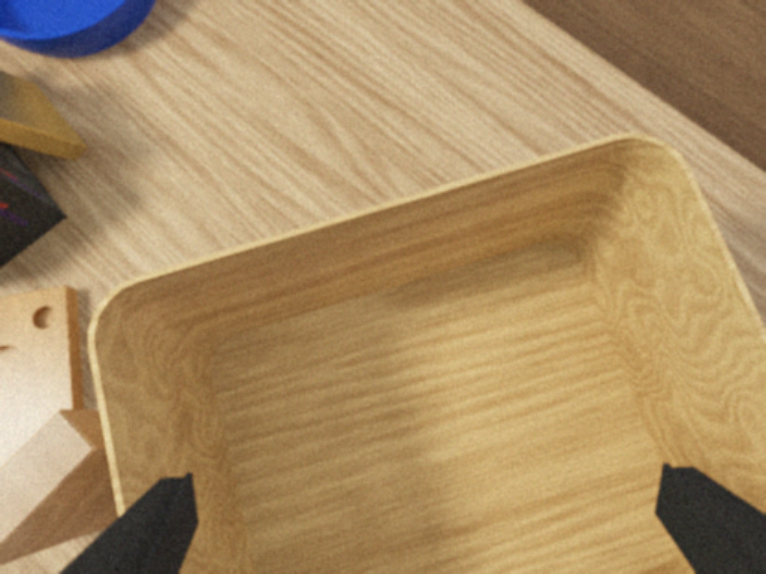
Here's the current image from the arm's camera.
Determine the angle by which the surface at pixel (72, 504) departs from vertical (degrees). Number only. 0
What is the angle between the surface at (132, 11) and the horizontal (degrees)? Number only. 79
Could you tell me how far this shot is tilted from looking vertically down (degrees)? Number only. 13
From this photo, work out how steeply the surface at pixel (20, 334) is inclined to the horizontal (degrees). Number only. 0
